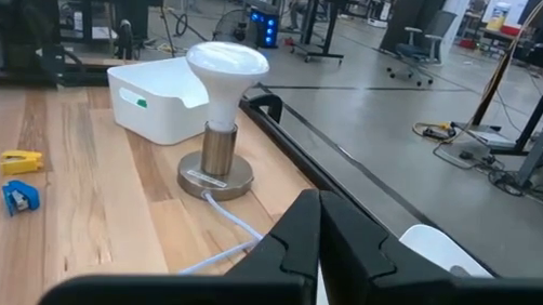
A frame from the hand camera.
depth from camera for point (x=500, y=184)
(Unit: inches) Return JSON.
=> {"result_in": 102.4}
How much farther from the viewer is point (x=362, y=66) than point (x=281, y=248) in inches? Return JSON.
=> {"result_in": 195.4}
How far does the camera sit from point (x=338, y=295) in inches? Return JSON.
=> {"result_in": 3.1}
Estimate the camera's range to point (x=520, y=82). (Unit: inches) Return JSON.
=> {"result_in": 174.2}
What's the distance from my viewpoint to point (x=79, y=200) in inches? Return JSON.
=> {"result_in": 15.5}
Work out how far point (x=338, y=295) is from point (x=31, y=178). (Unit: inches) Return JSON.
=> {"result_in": 17.3}
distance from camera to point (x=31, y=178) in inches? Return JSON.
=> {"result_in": 16.2}
